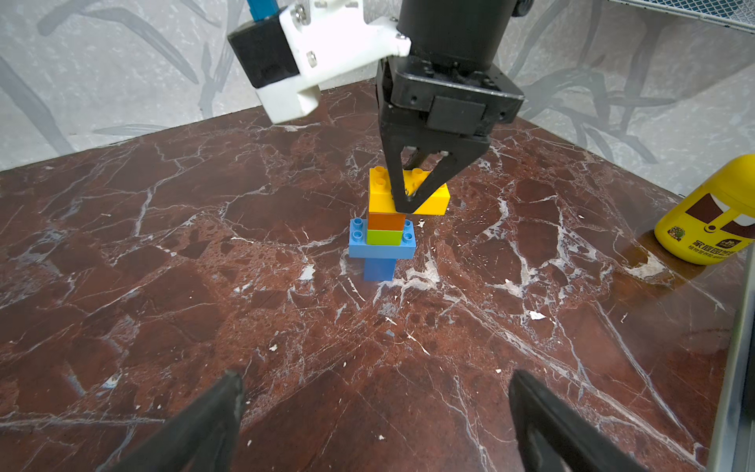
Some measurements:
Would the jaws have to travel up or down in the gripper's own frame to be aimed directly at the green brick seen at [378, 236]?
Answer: To aim directly at the green brick seen at [378, 236], the end effector must shift, in its own frame, down.
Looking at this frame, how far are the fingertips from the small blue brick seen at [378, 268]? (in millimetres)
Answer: Around 186 millimetres to the small blue brick seen at [378, 268].
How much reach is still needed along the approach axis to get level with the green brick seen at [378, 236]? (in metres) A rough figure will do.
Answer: Something like 0.15 metres.
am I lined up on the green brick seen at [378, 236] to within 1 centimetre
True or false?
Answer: False.
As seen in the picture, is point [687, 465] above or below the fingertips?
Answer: In the picture, point [687, 465] is below the fingertips.
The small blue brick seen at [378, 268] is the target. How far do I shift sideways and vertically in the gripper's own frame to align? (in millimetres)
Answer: To line the gripper up with the small blue brick seen at [378, 268] in its own frame, it should move 3 millimetres right and 69 millimetres down.
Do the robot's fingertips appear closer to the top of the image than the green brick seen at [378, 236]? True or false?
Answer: False.
